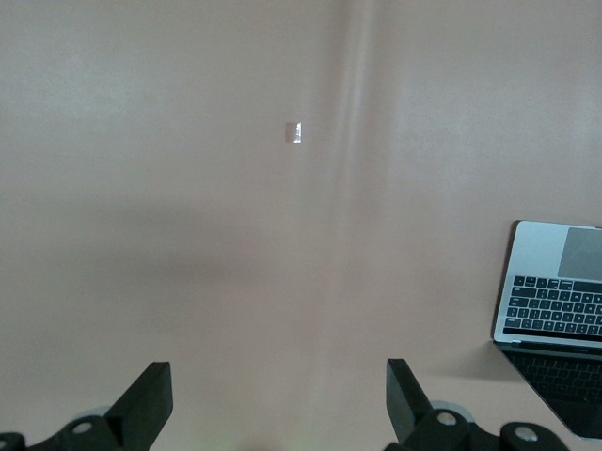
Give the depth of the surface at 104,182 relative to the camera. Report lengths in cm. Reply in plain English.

It's about 58.3 centimetres away.

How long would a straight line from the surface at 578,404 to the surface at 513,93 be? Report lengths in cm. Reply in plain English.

Close to 44.4 centimetres.

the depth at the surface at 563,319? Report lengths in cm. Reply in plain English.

Close to 60.7 centimetres.

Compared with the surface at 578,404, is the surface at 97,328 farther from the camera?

Yep

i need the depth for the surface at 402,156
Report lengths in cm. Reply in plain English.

56.6 centimetres from the camera.

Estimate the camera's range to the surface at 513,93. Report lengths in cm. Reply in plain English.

Somewhere near 54.5 centimetres.

